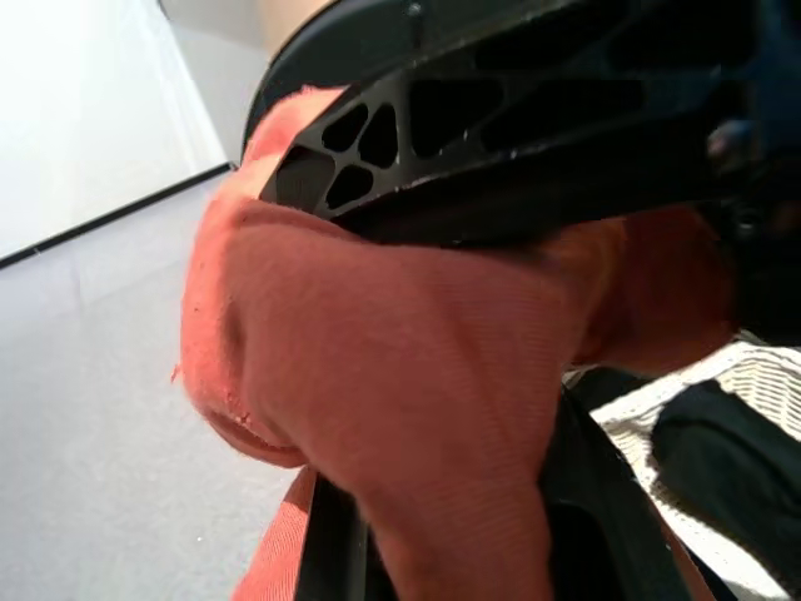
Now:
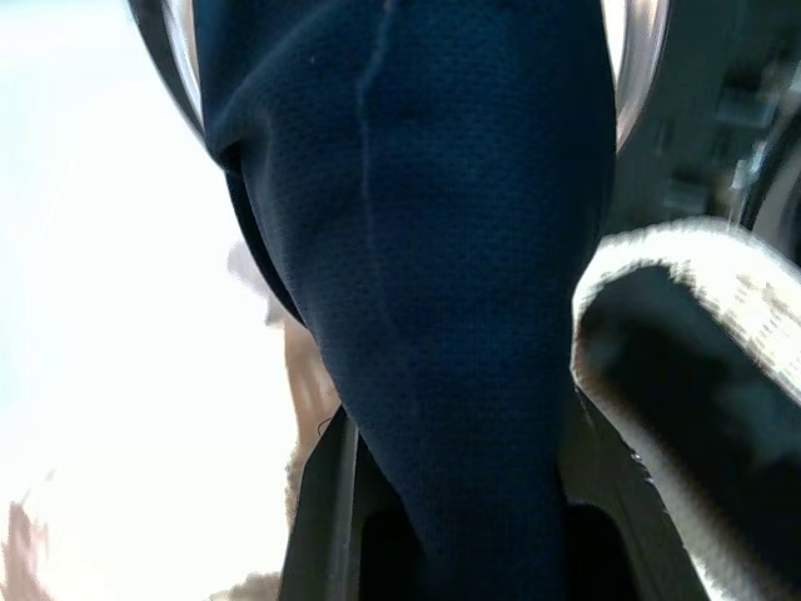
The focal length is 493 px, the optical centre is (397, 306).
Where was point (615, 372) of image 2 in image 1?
[698, 490]
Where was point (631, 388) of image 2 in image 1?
[716, 503]
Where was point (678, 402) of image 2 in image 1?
[763, 512]
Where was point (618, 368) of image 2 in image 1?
[700, 486]
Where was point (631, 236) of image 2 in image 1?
[680, 364]
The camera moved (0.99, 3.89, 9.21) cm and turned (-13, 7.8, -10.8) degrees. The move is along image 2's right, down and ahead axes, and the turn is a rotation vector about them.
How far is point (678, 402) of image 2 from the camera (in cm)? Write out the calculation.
Match in image 1: (763, 512)
Lens distortion: small
With the camera's turn undone = (763, 512) rotated by (13, -7.8, 10.8) degrees = (619, 429)
Shift in x = 619 - 678 = -59 px
Pixels from centre = 619 - 397 = 222 px
Depth = (focal length * move right - pixels from centre * move ahead) / shift = (493 * 0.99 - 222 * 9.21) / (-59) = (488.07 - 2044.62) / (-59) = -1556.55 / (-59) = 26.4 cm
